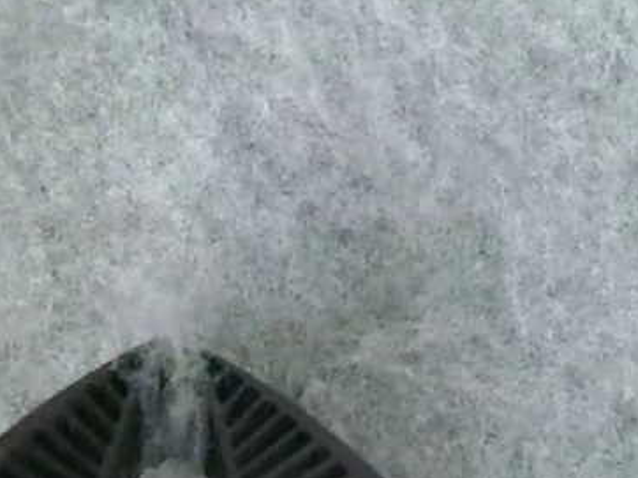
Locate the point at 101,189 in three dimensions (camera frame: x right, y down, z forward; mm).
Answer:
(-46, -10, 164)

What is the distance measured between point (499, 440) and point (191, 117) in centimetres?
10.3

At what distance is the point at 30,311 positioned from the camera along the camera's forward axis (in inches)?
5.95

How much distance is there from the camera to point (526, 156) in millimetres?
218

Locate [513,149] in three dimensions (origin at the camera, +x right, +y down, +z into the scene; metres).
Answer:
(0.051, -0.024, 0.217)

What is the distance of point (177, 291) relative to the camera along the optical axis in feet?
0.542

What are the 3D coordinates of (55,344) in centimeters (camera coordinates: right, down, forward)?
(-5.2, 2.1, 15.1)

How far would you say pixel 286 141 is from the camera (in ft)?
0.613

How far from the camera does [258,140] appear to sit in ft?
0.602

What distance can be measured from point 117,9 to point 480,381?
121 millimetres

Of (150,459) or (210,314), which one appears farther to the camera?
(210,314)

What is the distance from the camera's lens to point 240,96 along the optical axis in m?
0.185

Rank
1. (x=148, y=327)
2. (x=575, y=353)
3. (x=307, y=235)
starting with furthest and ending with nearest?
(x=575, y=353) > (x=307, y=235) > (x=148, y=327)

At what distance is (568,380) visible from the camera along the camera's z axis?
20.3 centimetres

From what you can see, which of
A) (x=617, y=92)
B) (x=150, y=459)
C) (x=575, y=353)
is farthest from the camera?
(x=617, y=92)

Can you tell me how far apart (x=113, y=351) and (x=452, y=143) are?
0.103m

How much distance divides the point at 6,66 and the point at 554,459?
0.503 ft

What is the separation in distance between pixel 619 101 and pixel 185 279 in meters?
0.144

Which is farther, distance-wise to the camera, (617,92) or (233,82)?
(617,92)

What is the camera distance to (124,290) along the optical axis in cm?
16.0

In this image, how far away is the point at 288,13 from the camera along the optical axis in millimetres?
197

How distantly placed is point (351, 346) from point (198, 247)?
0.135ft

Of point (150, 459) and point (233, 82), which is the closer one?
point (150, 459)
